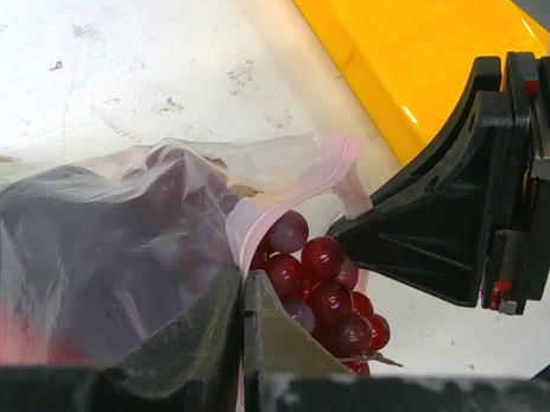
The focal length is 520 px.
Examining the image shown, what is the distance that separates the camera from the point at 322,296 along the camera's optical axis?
8.98 inches

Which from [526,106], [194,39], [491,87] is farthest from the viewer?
[194,39]

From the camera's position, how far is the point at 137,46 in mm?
433

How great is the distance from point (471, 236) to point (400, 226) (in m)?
0.03

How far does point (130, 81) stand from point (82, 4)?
80 millimetres

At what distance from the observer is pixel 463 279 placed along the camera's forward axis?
23.9 cm

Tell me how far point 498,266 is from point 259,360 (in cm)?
17.0

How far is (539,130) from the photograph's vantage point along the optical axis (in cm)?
18.3

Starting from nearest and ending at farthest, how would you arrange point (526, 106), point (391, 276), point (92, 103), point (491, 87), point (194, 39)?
point (526, 106) → point (491, 87) → point (391, 276) → point (92, 103) → point (194, 39)

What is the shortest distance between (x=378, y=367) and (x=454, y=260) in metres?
0.20

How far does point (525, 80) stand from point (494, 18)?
386 millimetres

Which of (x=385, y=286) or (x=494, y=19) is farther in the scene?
(x=494, y=19)

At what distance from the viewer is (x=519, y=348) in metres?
0.45

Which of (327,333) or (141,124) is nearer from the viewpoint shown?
(327,333)

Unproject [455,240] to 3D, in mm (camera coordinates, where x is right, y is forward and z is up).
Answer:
(80, 230, -15)

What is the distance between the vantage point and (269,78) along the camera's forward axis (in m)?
0.46

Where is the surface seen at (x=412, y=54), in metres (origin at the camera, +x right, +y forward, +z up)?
(0.131, 0.497, 0.145)

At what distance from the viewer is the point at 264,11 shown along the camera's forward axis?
472mm

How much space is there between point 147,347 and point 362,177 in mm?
382

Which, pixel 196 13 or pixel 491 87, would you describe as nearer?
pixel 491 87

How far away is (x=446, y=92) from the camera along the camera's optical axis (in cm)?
49.5

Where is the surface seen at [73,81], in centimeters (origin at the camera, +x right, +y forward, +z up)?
(-16.3, 41.2, 10.0)

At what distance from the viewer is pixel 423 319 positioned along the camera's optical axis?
1.415 feet
